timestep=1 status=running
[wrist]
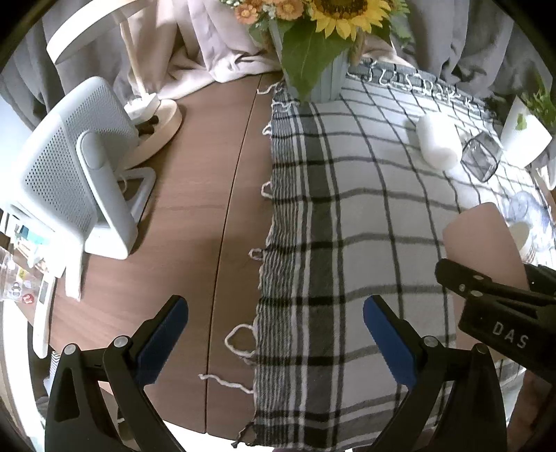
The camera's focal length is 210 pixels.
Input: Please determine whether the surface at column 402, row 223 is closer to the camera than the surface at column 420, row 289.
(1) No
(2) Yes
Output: 1
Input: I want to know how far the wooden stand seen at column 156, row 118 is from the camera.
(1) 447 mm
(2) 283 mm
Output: 2
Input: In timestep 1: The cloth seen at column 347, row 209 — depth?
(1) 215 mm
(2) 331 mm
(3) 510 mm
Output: 1
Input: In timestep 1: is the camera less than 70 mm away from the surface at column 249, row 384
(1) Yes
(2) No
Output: 2
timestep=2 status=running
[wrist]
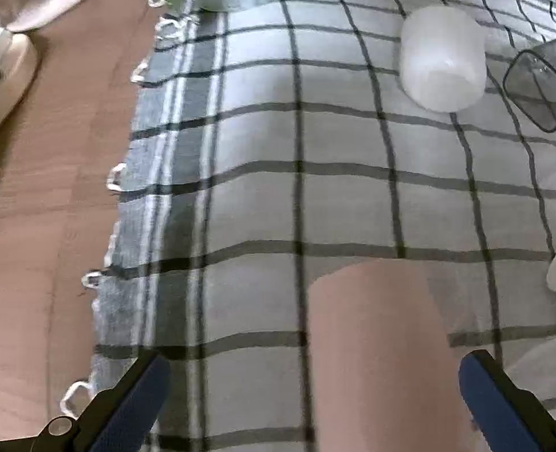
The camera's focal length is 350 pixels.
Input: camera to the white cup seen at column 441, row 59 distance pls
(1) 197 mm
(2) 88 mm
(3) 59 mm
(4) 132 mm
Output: 1
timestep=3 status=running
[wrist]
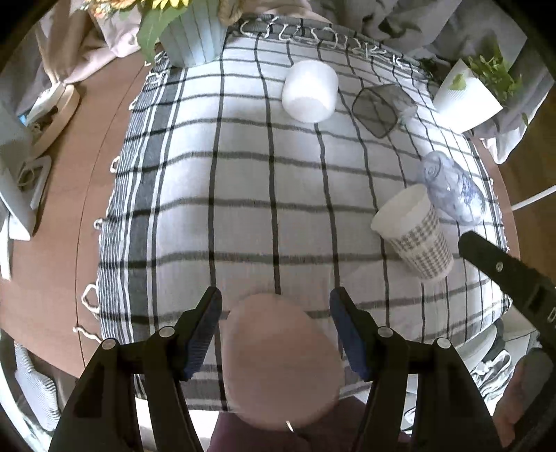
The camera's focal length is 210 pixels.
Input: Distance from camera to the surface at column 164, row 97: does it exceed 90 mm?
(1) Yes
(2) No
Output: 1
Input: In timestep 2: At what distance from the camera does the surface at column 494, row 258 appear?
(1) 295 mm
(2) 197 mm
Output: 2
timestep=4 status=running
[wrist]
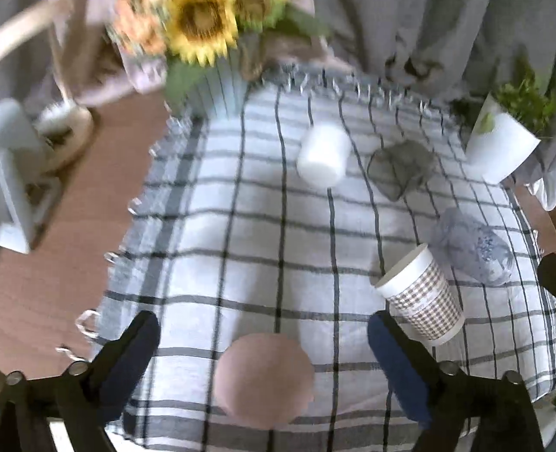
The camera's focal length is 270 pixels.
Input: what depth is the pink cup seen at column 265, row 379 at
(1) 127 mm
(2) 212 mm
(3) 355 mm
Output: 1
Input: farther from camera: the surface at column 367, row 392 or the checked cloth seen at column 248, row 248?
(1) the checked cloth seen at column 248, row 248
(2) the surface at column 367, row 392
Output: 1
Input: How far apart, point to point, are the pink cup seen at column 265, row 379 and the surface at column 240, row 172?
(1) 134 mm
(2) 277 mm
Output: 2
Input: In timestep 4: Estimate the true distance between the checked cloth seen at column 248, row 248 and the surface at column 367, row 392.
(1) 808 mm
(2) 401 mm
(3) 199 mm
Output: 3
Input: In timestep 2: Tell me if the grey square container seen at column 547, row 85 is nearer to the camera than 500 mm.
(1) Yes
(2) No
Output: 1
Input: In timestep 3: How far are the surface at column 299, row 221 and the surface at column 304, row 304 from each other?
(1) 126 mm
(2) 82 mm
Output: 2
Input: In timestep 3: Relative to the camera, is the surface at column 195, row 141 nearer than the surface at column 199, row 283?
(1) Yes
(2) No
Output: 2
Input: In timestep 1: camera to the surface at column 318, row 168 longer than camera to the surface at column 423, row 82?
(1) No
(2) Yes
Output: 1
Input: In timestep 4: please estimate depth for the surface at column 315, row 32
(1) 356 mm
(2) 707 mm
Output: 1
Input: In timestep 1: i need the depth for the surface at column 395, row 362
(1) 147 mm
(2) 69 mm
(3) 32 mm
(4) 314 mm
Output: 2
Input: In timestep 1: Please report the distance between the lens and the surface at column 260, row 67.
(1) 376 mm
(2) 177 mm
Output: 1
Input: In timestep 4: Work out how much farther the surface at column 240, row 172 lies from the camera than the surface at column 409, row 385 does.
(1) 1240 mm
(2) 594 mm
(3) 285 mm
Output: 3
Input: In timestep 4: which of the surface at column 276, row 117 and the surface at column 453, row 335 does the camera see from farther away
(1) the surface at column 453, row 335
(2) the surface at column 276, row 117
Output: 2
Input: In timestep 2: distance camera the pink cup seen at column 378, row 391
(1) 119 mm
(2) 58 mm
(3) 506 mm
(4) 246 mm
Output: 1
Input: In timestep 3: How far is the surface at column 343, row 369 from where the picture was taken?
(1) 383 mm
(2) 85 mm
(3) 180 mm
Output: 3
